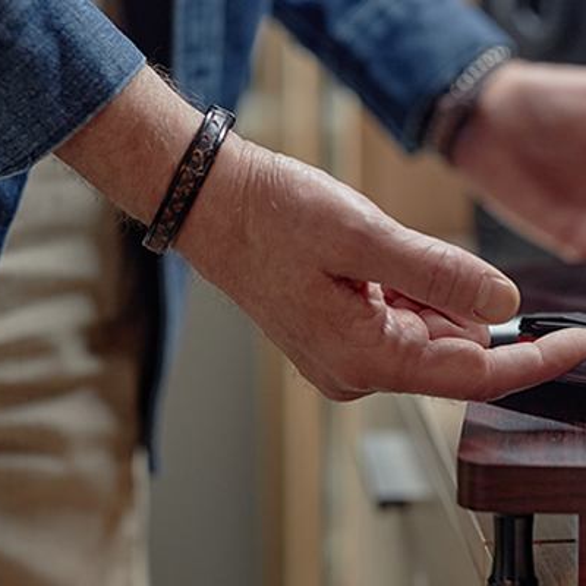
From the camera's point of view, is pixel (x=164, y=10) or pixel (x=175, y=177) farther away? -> pixel (x=164, y=10)
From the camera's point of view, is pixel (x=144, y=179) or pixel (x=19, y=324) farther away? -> pixel (x=19, y=324)
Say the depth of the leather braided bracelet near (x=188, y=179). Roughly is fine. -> 29 inches
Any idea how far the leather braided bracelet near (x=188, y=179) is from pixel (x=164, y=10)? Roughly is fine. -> 13 inches
